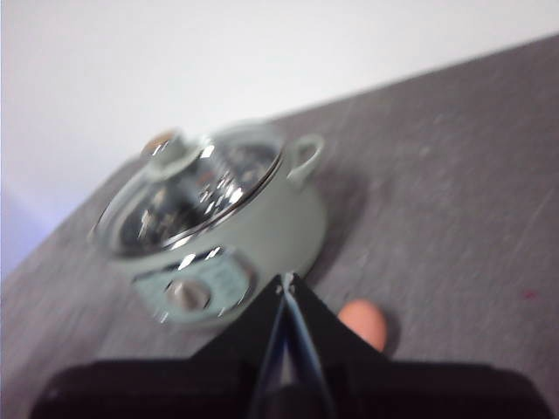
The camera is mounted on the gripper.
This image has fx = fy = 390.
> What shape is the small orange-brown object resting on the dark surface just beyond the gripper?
Rounded, like an egg
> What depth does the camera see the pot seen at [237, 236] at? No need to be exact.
Around 357 mm.
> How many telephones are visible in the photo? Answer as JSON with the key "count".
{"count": 0}
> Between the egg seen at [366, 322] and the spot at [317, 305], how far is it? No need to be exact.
Around 241 mm.
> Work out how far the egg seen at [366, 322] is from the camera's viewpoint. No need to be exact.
Around 329 mm.
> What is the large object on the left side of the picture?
It is a pale electric cooking pot with a glass lid.
